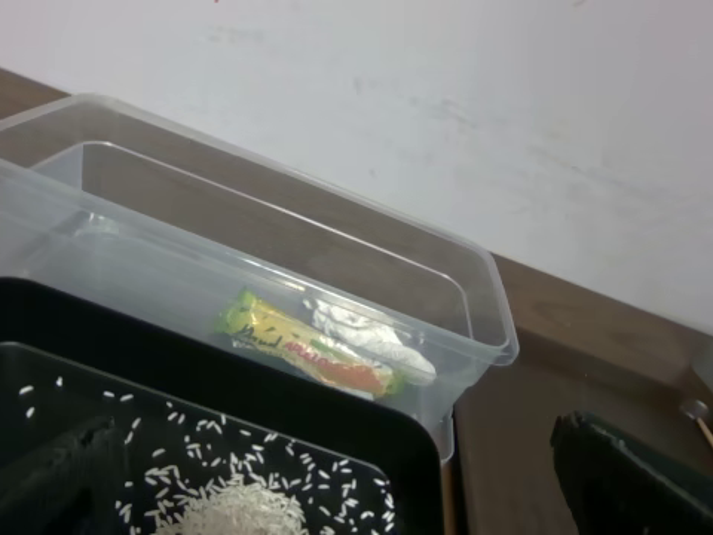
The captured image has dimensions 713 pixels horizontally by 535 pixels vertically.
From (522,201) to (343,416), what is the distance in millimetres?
419

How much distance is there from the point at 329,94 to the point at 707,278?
54.0 cm

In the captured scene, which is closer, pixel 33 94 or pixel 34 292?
pixel 34 292

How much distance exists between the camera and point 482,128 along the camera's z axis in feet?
1.831

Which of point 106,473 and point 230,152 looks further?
point 230,152

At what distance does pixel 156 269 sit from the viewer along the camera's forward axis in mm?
256

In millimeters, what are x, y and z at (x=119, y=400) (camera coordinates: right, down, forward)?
(-131, 74, 260)

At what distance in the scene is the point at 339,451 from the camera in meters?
0.288

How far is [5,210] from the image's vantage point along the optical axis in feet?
0.811

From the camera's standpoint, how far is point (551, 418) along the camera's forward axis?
0.396 metres

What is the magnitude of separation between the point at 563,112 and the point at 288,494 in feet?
1.612

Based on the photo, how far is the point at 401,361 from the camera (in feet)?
0.888

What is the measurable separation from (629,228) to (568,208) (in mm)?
83

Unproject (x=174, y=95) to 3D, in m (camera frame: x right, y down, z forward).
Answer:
(-0.214, -0.201, 0.556)

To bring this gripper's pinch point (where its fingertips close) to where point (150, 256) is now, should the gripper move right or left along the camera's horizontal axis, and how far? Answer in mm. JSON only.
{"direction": "left", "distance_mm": 104}

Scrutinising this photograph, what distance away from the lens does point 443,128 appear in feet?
1.838

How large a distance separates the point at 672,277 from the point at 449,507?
0.520 meters

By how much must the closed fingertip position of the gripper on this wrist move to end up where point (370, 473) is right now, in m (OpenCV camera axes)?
(0.013, 0.088, 0.190)

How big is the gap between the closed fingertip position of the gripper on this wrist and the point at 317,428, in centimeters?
19.7

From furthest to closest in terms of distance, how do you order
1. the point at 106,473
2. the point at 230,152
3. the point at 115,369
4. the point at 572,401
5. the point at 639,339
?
the point at 639,339
the point at 572,401
the point at 230,152
the point at 115,369
the point at 106,473

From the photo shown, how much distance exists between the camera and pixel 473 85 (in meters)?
0.535

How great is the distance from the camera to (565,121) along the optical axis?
21.63 inches

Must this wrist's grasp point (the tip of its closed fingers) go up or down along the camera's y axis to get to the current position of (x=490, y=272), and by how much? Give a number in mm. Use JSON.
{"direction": "up", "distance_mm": 30}

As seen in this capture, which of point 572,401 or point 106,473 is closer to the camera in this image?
point 106,473

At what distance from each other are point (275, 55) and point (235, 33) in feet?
0.159

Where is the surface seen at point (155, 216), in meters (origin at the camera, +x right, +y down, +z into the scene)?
(-0.159, -0.040, 0.373)

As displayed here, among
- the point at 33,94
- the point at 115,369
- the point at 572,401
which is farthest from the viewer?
the point at 33,94
